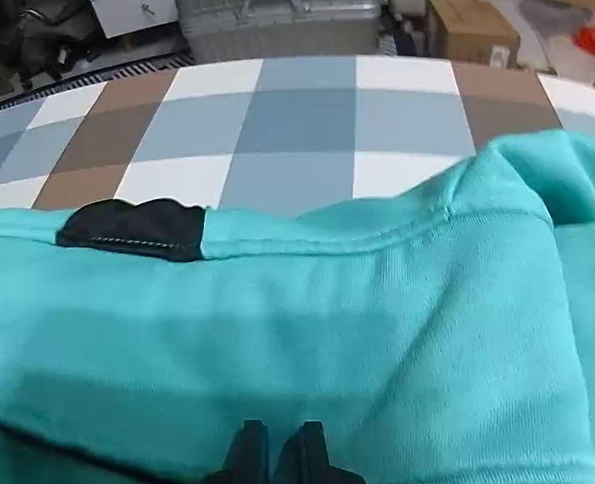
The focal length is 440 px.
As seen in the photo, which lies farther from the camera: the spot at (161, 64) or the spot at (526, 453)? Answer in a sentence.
Between the spot at (161, 64) and the spot at (526, 453), the object deeper in the scene is the spot at (161, 64).
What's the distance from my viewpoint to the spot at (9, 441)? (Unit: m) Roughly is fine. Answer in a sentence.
Seen from the camera, the spot at (9, 441) lies at a depth of 0.11 m.
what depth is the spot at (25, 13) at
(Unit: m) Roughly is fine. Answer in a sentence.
The picture puts the spot at (25, 13) at a depth of 1.09 m.
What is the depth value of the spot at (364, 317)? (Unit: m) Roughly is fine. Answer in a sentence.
From where the picture was taken, the spot at (364, 317) is about 0.12 m away.
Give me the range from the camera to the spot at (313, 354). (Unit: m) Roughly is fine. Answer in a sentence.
The camera is separated from the spot at (313, 354) by 0.12 m.
